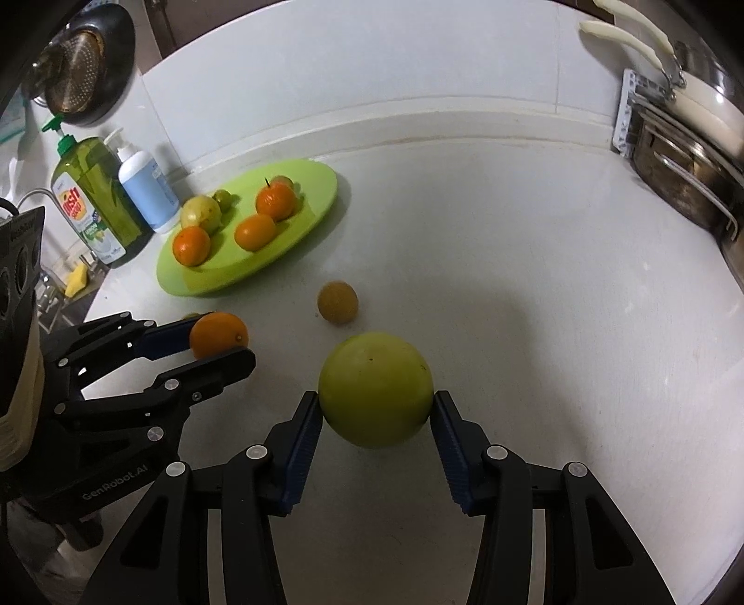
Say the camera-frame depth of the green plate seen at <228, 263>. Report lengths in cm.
Roughly 23.9 cm.
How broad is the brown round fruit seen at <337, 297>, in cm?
Roughly 2.5 cm.
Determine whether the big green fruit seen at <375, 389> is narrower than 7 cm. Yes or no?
Yes.
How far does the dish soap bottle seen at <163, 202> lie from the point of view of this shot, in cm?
Roughly 30.1 cm.
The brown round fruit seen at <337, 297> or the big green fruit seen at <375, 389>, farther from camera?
The brown round fruit.
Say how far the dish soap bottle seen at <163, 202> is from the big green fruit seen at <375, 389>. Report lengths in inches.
Roughly 16.2 in.
